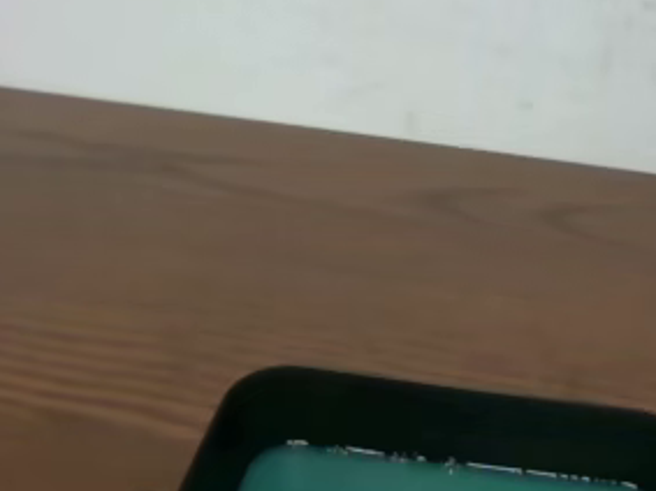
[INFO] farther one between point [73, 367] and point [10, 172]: point [10, 172]
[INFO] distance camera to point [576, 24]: 0.53m
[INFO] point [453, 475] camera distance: 0.31m
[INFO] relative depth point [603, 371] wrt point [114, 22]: -0.25m
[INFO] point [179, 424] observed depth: 0.35m
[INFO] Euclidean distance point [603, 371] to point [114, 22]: 0.45m
